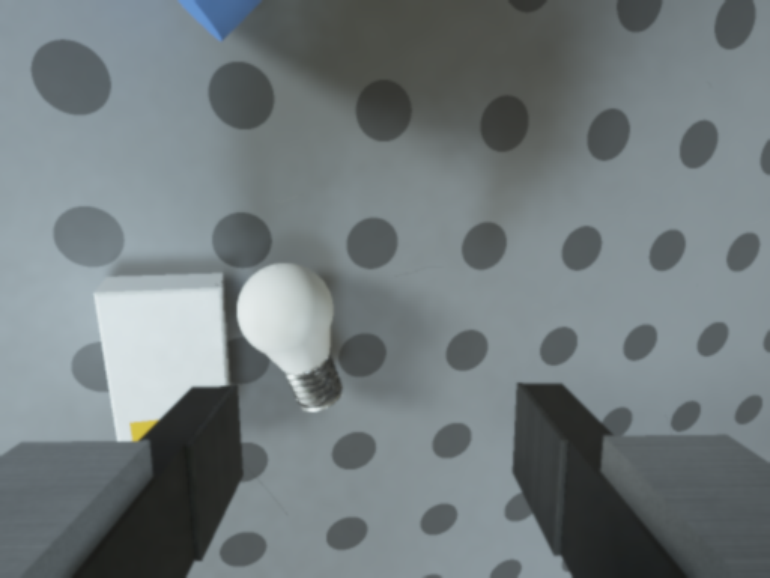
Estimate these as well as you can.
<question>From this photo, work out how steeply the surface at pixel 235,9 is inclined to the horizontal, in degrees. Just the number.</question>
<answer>77</answer>
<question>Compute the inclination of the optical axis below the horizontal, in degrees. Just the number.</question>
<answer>64</answer>
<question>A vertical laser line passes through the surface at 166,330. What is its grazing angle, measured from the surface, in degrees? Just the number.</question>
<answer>90</answer>
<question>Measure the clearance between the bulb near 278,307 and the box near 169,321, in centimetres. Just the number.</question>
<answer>0.4</answer>
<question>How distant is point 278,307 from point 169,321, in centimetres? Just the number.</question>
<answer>3.5</answer>
